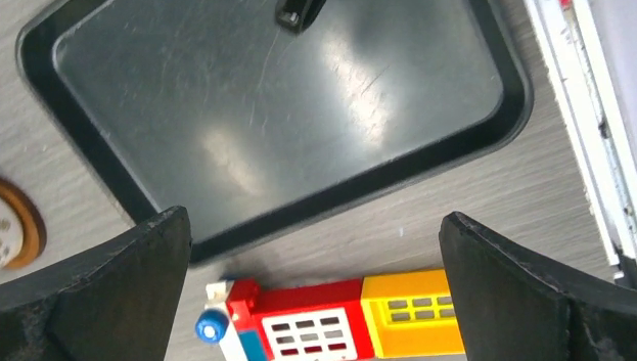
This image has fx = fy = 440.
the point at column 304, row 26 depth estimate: 0.23 m
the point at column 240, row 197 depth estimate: 0.39 m
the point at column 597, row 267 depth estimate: 0.35 m
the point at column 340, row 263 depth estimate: 0.40 m
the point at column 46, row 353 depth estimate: 0.07 m
